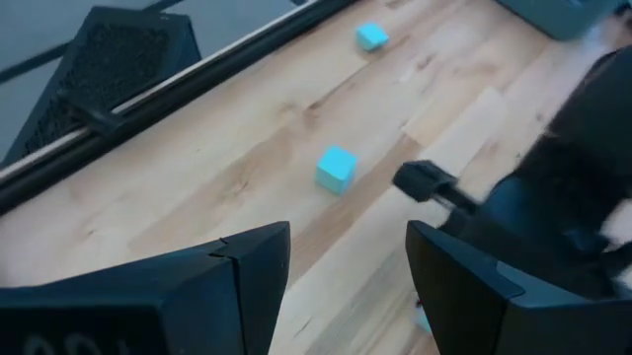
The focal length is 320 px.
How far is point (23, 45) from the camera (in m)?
1.480
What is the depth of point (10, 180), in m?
0.282
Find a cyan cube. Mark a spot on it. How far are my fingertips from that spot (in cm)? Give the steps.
Where the fingertips would meet: pixel (348, 236), depth ≈ 11.0 cm
Cyan cube: pixel (336, 168), depth ≈ 29.8 cm
Forward = object depth − fingertip depth = 29.8 − 11.0 = 18.8 cm
Right of the fingertips ≈ 0.6 cm
Down from the fingertips ≈ -3.1 cm
Total distance = √(forward² + right² + down²) = √(18.8² + 0.6² + (-3.1)²) = 19.1 cm
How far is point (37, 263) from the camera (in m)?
0.262
